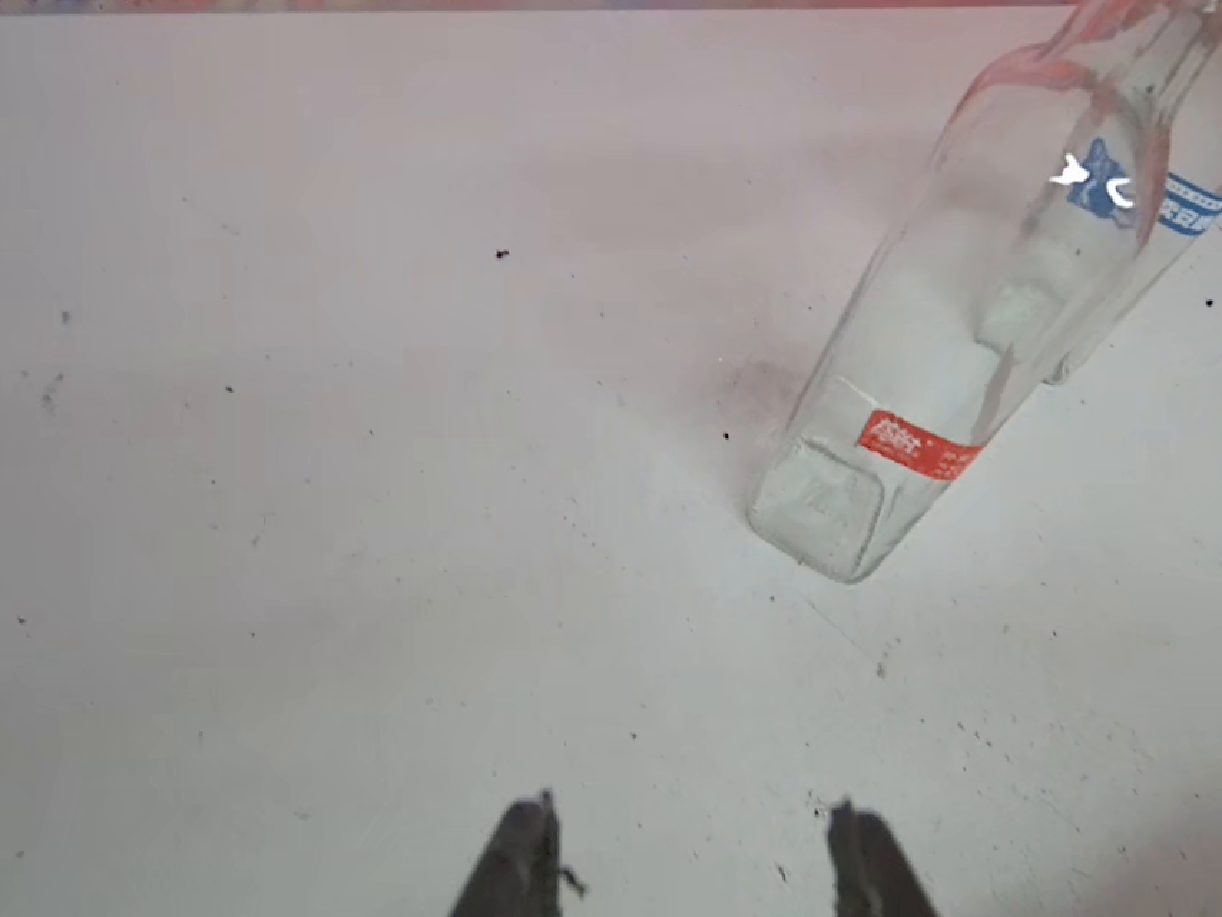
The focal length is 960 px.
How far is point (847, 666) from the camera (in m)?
0.35
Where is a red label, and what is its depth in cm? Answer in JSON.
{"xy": [921, 452], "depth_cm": 29.2}
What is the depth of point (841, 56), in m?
0.56
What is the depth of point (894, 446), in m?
0.30
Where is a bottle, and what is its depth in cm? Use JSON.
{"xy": [1016, 242], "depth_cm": 23.7}
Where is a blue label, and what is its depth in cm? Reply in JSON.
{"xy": [1198, 207], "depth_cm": 35.5}
